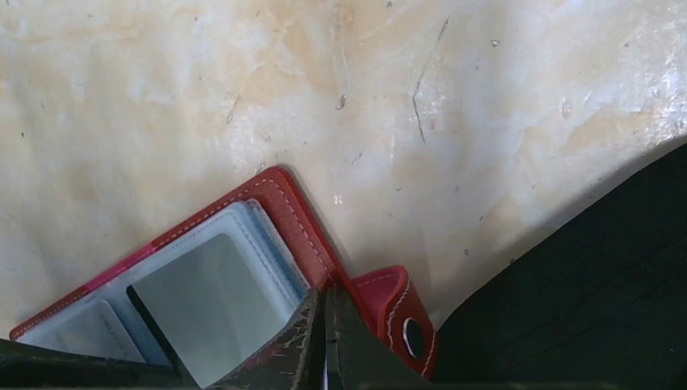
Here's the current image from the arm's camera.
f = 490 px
Is the spot at (329,352) located more distant from the camera compared to the spot at (281,181)? Reply YES or NO.
NO
What is the depth value of the spot at (561,267) (centimetres)?
11.9
What's the depth of the spot at (499,49) in this frame (centimetres)?
12.1
How far back from the spot at (390,372) is the spot at (186,284) along the optical axis (centimetres)?
7.7
